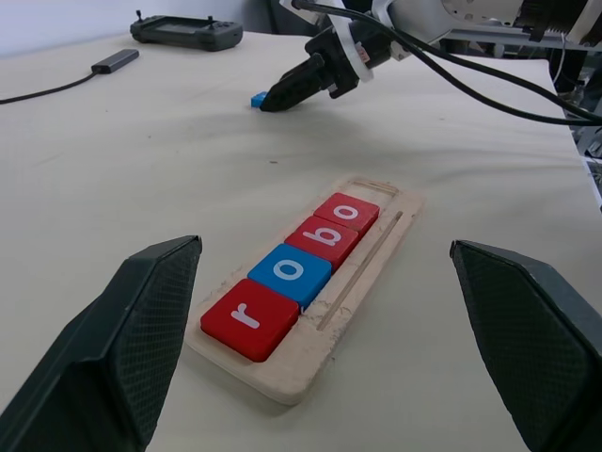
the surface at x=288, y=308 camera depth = 0.165 m
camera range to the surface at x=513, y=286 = 0.075 m
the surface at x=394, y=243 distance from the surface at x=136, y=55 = 0.574 m
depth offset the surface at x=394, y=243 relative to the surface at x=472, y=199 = -0.059 m
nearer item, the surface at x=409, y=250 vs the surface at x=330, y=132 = the surface at x=409, y=250
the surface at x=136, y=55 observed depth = 0.594 m
